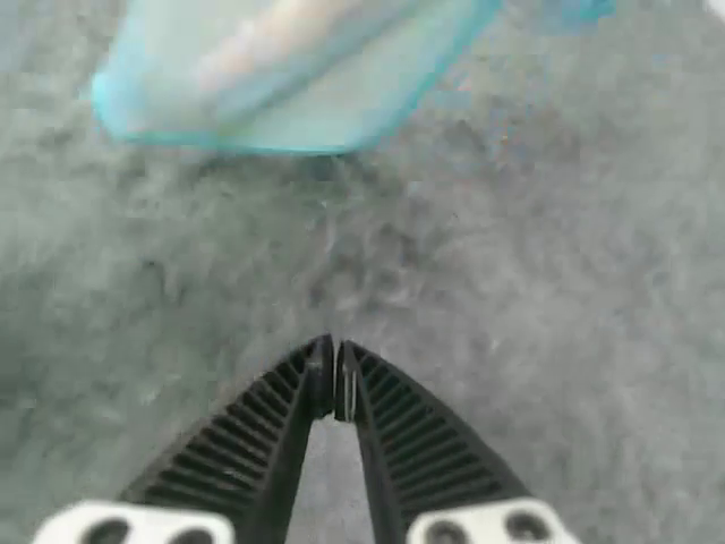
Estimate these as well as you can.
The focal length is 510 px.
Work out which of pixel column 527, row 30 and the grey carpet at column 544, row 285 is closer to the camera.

grey carpet at column 544, row 285

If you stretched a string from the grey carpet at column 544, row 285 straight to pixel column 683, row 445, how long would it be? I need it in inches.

4.5

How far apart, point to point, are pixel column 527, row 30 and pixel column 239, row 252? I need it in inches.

9.5

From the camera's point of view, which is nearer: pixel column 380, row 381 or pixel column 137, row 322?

pixel column 380, row 381

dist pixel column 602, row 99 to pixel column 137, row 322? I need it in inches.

12.2

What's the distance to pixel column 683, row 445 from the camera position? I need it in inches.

10.9

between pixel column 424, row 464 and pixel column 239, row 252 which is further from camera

pixel column 239, row 252

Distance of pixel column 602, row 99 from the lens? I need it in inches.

13.3

